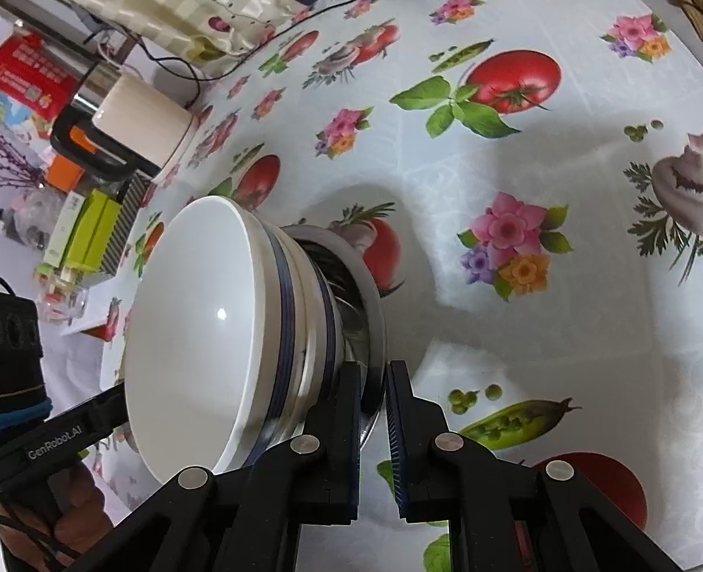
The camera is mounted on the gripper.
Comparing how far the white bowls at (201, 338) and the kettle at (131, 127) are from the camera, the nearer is the white bowls.
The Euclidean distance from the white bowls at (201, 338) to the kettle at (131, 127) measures 50.7 centimetres.
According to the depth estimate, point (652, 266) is 11.7 centimetres from the camera.
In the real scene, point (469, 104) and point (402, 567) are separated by 27.3 centimetres, point to point.
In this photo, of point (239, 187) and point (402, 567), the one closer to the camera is point (402, 567).
